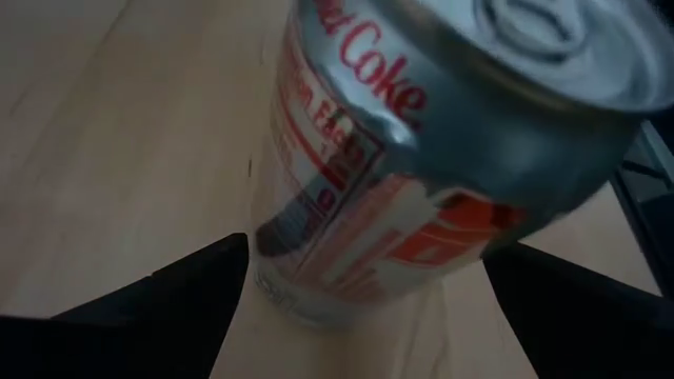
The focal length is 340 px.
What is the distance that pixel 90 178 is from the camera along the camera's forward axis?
0.451ft

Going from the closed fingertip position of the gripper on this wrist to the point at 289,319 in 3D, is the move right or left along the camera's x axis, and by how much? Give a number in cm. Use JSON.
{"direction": "left", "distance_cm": 3.0}

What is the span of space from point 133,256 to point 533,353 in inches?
5.32

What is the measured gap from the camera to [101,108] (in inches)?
6.06

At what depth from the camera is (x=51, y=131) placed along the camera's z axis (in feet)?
0.47

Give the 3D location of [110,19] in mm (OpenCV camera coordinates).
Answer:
(-123, -93, 181)

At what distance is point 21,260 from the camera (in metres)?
0.12

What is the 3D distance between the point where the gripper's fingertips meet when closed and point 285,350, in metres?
0.05

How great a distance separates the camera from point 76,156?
5.52 inches

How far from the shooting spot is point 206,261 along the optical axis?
0.08m

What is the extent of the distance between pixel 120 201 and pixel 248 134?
0.209 ft

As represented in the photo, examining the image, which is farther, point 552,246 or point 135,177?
point 552,246

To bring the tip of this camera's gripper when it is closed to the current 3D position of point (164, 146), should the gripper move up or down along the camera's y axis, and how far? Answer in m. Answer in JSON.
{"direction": "up", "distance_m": 0.040}

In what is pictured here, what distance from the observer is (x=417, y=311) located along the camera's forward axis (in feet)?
0.50

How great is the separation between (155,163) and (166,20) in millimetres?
98

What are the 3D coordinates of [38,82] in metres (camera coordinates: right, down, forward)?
(-0.134, -0.049, 0.151)

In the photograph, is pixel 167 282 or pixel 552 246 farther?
pixel 552 246

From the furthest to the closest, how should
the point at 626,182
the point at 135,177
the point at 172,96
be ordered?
the point at 626,182, the point at 172,96, the point at 135,177

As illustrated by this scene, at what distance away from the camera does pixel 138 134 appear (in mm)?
153

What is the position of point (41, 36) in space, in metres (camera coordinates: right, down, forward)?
(-0.144, -0.076, 0.163)

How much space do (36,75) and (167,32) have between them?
6.6 centimetres

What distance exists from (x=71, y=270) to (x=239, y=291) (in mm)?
70

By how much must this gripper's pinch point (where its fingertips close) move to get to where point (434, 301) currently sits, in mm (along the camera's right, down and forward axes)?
(33, 31, 46)

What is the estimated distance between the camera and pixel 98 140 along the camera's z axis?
14.6cm

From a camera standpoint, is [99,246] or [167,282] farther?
[99,246]

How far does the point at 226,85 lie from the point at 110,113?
0.06 meters

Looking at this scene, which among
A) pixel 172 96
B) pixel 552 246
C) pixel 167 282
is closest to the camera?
pixel 167 282
